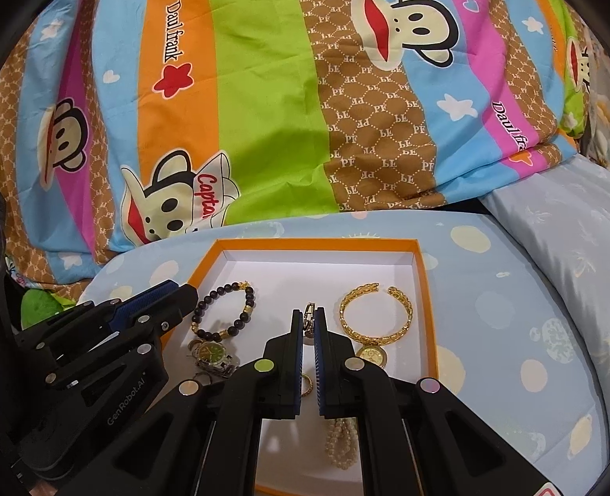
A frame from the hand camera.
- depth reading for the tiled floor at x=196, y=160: not in the image
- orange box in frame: yes
